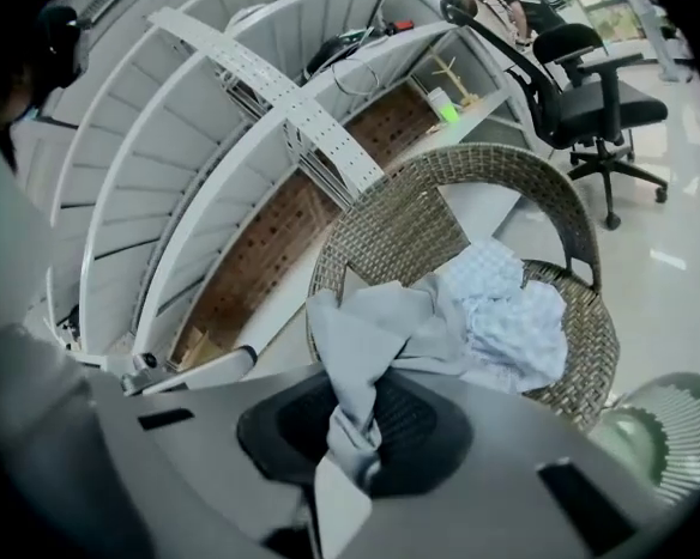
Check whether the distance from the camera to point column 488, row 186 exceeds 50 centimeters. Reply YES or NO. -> YES
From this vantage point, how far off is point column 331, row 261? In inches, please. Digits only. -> 16.8
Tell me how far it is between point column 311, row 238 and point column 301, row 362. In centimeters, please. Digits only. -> 86.1
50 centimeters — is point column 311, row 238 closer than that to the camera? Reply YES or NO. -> NO
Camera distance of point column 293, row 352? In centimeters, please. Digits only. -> 128.4
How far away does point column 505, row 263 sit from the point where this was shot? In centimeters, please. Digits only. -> 29.9
